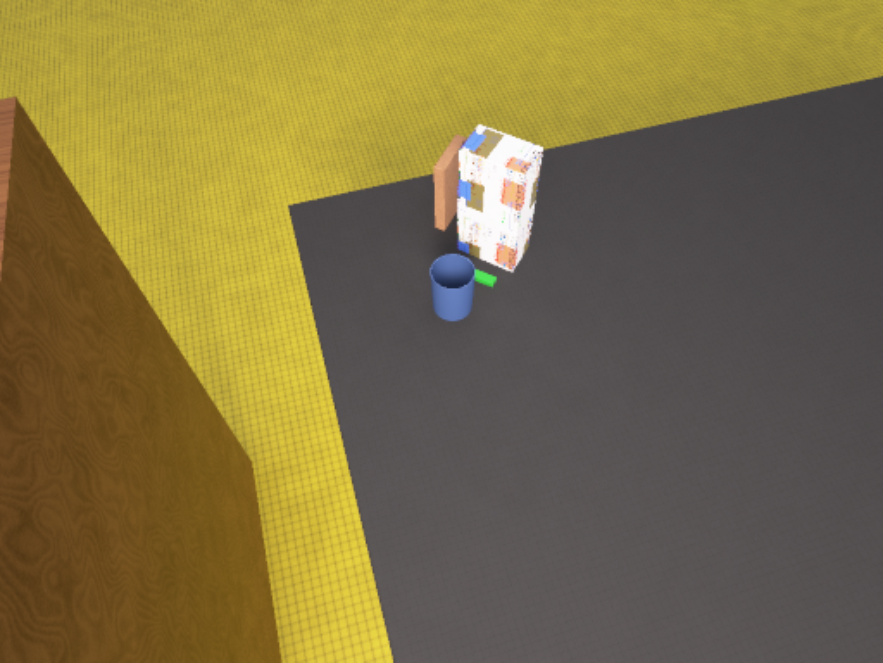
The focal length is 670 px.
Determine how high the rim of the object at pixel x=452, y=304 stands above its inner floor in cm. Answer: 6.6
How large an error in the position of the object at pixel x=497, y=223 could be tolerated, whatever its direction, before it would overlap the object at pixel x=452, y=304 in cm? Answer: 5.8
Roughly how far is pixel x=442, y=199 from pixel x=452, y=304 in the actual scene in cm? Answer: 15.7
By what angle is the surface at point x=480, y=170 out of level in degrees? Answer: 90
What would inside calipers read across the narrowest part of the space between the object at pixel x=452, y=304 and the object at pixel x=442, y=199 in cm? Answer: 9.9
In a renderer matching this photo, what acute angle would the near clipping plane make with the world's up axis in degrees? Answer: 57
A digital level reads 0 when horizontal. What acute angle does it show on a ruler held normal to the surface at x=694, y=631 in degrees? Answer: 90
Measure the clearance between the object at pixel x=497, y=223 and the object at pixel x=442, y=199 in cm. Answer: 3.1
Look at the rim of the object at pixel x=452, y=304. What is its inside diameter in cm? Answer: 5.2
